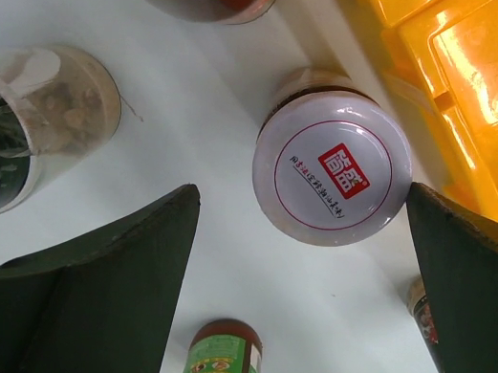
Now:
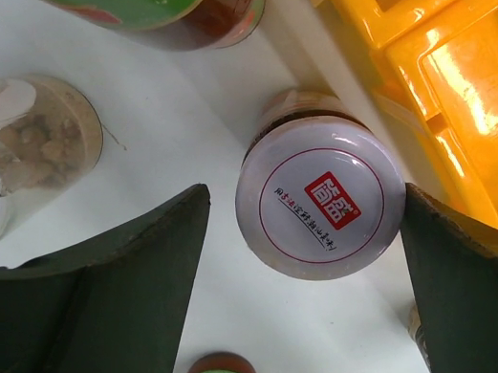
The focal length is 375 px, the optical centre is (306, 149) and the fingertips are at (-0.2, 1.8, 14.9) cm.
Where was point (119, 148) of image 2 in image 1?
[136, 119]
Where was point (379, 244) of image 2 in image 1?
[385, 215]
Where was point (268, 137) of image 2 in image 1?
[286, 108]
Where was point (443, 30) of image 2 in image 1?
[455, 10]
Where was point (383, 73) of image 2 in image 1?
[394, 52]
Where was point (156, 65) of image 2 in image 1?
[173, 39]
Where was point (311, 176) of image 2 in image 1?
[325, 146]
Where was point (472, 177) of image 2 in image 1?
[475, 154]
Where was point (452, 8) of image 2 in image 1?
out of view
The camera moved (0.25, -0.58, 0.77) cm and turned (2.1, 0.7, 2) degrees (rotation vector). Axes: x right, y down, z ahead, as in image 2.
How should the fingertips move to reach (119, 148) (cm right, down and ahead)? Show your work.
Match in image 1: (136, 119)
Lens distortion: small
With the camera's turn undone = (136, 119) rotated by (-2.1, -0.7, -2) degrees = (130, 139)
Parallax in x = 130 - 119 = 11 px
Pixels from centre = 130 - 306 = -176 px
Depth = (focal length * move right - pixels from centre * move ahead) / parallax = (375 * 0.25 - (-176) * 0.77) / 11 = (93.75 - (-135.52)) / 11 = 229.27 / 11 = 20.8 cm
Right of the camera = (x - centre x) * depth / focal length = (119 - 306) * 20.8 / 375 = -10.4 cm
Down from the camera = (y - centre y) * depth / focal length = (148 - 149) * 20.8 / 375 = -0.1 cm
From the fingertips = (right, down, depth) - fingertips = (-10.4, -0.1, 20.8) - (-0.2, 1.8, 14.9) = (-10.2, -1.9, 5.9) cm
Between the fingers? no
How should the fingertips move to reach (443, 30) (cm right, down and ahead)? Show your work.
Match in image 1: (455, 10)
Lens distortion: small
With the camera's turn undone = (455, 10) rotated by (-2.1, -0.7, -2) degrees = (443, 21)
Parallax in y = 21 - 30 = -9 px, too small to triangulate
Depth by eye: about 13.5 cm
Right of the camera = (x - centre x) * depth / focal length = (443 - 306) * 13.5 / 375 = 4.9 cm
Down from the camera = (y - centre y) * depth / focal length = (30 - 149) * 13.5 / 375 = -4.3 cm
From the fingertips = (right, down, depth) - fingertips = (4.9, -4.3, 13.5) - (-0.2, 1.8, 14.9) = (5.1, -6.1, -1.4) cm
Between the fingers? no
